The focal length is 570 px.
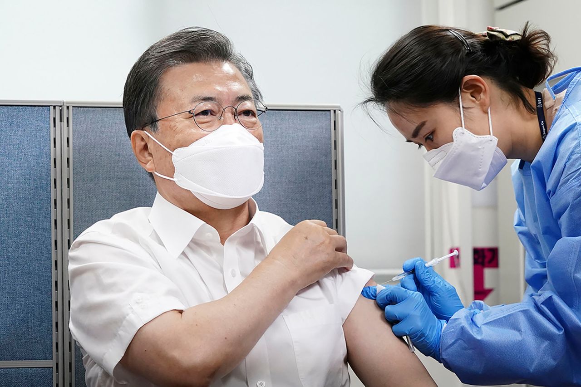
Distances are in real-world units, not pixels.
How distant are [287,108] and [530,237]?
84 cm

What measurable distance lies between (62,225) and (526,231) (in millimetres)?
1389

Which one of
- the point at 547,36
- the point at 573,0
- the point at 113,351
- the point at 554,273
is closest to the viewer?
the point at 113,351

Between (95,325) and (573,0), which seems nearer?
(95,325)

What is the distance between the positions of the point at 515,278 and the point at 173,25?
1.96 meters

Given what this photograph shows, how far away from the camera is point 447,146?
4.89 feet

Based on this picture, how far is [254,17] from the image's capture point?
2.62 metres

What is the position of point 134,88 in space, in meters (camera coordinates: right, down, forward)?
(-0.38, -0.26, 1.40)

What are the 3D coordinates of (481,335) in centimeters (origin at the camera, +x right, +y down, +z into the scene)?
(44, 33, 131)

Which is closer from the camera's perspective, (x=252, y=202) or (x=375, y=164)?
(x=252, y=202)

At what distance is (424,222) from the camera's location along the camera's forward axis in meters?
2.75

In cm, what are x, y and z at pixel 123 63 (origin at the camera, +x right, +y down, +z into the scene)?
(-73, -57, 250)

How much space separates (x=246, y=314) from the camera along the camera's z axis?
108 centimetres

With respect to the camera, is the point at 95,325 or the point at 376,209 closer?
the point at 95,325

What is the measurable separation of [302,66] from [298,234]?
1.55 meters

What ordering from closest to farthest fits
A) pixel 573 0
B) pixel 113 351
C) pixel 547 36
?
pixel 113 351
pixel 547 36
pixel 573 0

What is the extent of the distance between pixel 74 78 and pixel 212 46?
1.29 meters

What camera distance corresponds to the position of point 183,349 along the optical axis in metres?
1.04

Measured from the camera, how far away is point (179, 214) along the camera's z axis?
131cm

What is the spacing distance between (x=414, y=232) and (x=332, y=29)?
1.04 m

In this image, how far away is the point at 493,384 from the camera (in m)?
1.38

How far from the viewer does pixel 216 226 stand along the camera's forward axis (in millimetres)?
1388

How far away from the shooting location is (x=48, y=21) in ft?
7.99
